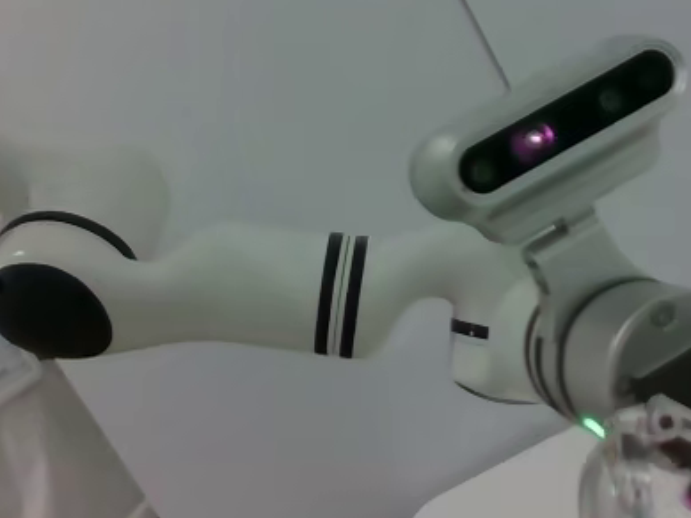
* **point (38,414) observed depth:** 838 mm
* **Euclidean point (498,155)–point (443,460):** 541 mm
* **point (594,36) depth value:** 749 mm
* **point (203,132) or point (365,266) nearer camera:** point (365,266)
